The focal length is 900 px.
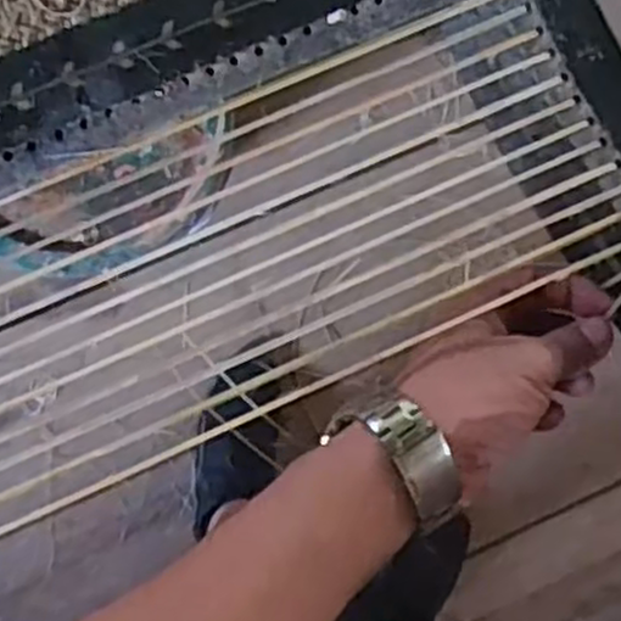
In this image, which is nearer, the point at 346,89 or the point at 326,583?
the point at 326,583

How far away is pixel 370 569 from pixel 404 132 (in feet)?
0.656

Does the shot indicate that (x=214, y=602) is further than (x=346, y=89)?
No

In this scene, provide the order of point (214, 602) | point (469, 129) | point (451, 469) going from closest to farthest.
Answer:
point (214, 602)
point (451, 469)
point (469, 129)

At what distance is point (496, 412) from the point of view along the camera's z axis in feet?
1.278

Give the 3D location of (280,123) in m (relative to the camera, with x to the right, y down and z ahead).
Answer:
(-0.014, -0.090, 0.425)

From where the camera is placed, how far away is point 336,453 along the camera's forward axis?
37.5 centimetres

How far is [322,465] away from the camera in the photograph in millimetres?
372

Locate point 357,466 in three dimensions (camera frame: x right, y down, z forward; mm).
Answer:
(19, 63, 374)

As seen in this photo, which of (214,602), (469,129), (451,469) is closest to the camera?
(214,602)

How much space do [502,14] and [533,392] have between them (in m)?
0.184

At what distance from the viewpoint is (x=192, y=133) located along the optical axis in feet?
1.371

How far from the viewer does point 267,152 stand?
42.5 cm

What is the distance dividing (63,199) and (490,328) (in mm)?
207

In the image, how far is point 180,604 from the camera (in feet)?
1.111

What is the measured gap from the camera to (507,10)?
0.432 metres

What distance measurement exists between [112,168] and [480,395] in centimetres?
19.6

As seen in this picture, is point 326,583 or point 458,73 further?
point 458,73

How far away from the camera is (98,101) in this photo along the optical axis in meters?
0.408

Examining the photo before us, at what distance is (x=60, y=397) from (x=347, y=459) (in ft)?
0.432

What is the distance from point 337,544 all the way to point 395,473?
0.038 meters

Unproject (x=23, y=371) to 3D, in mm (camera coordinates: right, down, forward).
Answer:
(-131, 28, 408)

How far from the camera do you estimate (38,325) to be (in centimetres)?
40.9
